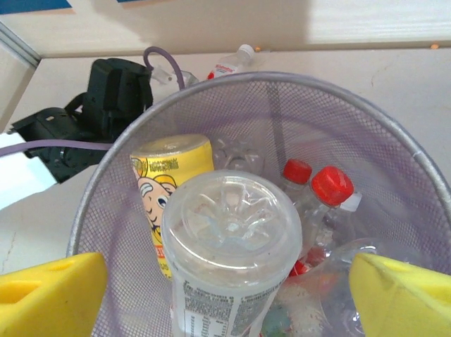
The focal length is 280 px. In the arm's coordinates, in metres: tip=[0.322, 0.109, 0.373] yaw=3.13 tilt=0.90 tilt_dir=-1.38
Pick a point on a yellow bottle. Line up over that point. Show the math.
Yellow bottle: pixel (173, 175)
Where the gripper would land: (242, 271)
Offset right in the image: about -0.061 m
Offset up in the image: about 0.070 m
Image right, in the arm's axes = (cos(yaw), sin(yaw)) = (cos(3.13), sin(3.13)) = (-1.000, 0.012)
Image up, in the arm's axes = (-sin(yaw), cos(yaw)) = (-0.012, -1.000)
Move = offset right * image right + offset up * image up = -0.061 * (-1.000, 0.012) + 0.070 * (-0.012, -1.000) = (0.060, -0.071) m
Goal = tip + move = (0.322, 0.109) + (0.060, -0.071) = (0.382, 0.038) m
Distance to move = sqrt(0.060^2 + (-0.071)^2) = 0.093 m
Already lined up (within 0.02 m)? 0.093 >= 0.02, so no
